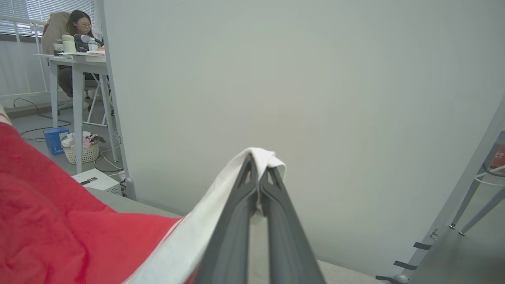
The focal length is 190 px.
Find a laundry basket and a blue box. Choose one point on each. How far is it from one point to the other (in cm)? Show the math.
Laundry basket: at (90, 152), depth ≈ 145.9 cm
Blue box: at (55, 134), depth ≈ 151.9 cm
Gap in the image plane ≈ 38.3 cm
Depth gap = 151.9 − 145.9 = 6.0 cm
Distance = √(gap in the image plane² + depth gap²) = √(38.3² + 6.0²) = 38.8 cm
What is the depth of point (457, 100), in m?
0.419
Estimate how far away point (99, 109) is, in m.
2.575
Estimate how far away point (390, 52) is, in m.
0.438
